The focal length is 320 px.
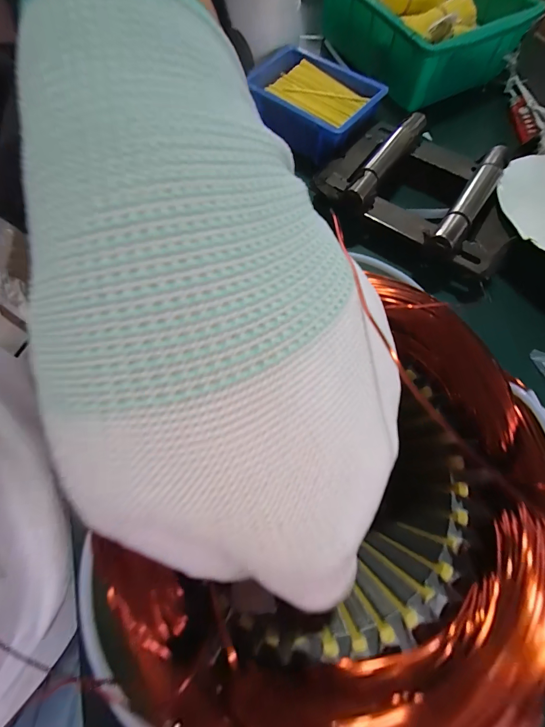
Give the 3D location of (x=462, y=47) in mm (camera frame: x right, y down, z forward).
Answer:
(215, -362, 323)

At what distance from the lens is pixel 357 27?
0.394 metres

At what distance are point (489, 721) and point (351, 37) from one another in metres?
0.665

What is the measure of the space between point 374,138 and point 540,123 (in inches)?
8.22

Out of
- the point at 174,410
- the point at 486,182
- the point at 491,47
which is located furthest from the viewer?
the point at 491,47

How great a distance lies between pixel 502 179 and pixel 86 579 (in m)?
0.437

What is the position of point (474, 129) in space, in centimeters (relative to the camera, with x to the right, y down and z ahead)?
(26.4, -30.9, 38.1)

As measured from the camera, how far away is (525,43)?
0.355 m

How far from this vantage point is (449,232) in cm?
26.7

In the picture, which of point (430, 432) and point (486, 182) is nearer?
point (430, 432)

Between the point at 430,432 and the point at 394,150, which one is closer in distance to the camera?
the point at 430,432

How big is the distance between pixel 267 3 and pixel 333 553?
0.474 meters

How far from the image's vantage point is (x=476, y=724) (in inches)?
2.91

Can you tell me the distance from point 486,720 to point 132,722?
8.0 centimetres

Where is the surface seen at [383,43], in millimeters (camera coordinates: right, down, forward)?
(143, -417, 370)

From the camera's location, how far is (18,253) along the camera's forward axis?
699 mm

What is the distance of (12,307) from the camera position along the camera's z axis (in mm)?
638

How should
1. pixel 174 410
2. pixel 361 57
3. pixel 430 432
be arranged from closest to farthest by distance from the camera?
pixel 174 410 < pixel 430 432 < pixel 361 57

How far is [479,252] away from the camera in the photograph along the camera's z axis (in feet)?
0.934

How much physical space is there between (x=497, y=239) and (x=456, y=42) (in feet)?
0.794

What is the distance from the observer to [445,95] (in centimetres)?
38.4

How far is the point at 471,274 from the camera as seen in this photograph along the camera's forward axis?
0.282m

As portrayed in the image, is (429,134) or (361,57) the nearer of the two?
(429,134)
